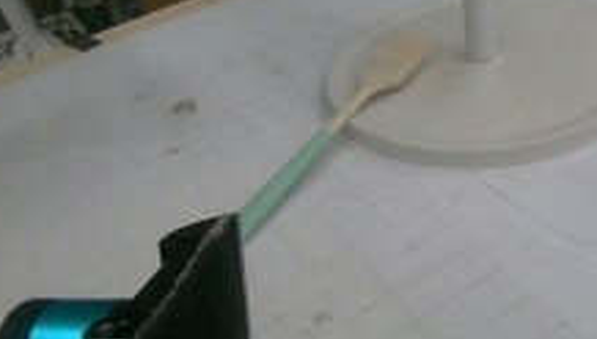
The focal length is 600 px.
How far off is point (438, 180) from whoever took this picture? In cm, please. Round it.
31 centimeters
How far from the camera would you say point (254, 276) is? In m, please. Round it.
0.29 meters
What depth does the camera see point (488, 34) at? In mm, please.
371 millimeters
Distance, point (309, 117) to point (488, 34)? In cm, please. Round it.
13 centimeters
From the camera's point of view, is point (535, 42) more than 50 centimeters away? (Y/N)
N
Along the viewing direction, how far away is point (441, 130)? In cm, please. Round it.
33 centimeters
